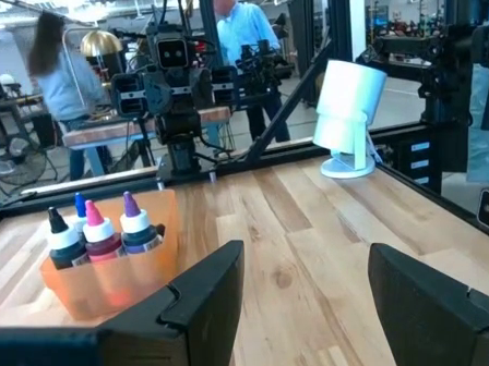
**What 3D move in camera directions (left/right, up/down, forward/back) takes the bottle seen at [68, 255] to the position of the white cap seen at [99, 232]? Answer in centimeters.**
right by 3.1 centimetres / up by 2.3 centimetres / forward by 0.2 centimetres

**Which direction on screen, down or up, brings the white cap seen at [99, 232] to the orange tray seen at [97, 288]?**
down

